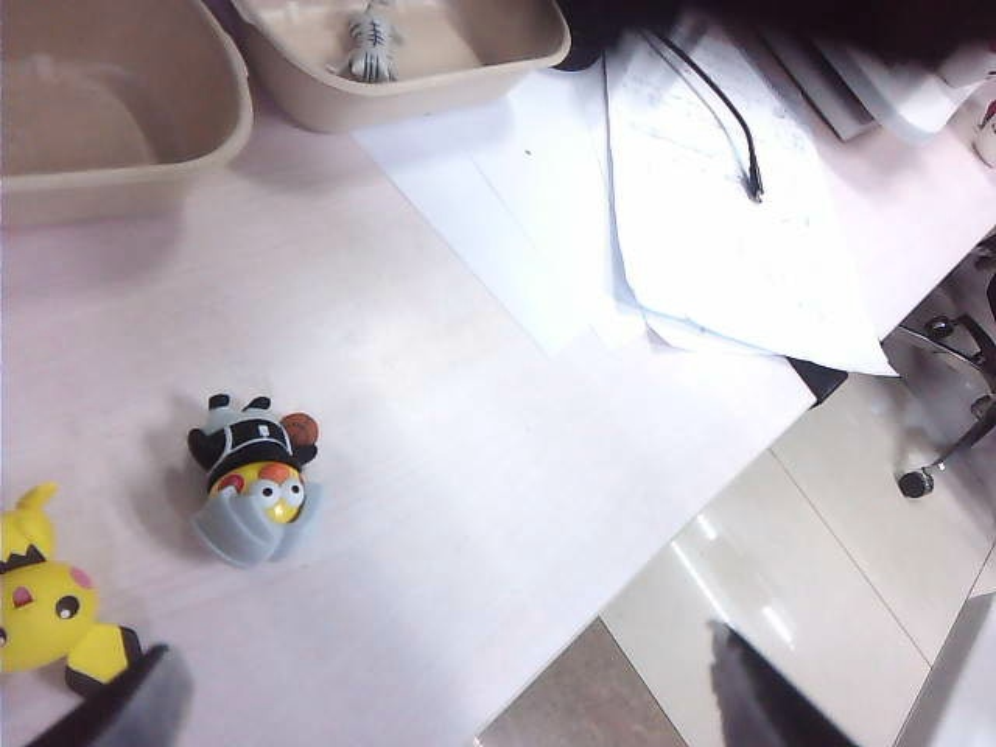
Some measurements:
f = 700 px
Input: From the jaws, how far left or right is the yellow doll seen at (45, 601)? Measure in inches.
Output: left 4.7
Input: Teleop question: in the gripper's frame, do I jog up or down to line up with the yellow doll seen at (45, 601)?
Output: down
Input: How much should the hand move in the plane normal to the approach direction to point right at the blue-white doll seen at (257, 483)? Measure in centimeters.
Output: left 7.4 / down 6.3
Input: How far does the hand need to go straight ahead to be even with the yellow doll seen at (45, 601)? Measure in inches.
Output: 2.9
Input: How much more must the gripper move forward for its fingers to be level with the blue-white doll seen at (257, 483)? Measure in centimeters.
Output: 11.8
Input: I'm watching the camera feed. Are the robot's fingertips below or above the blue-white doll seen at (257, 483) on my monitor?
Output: below
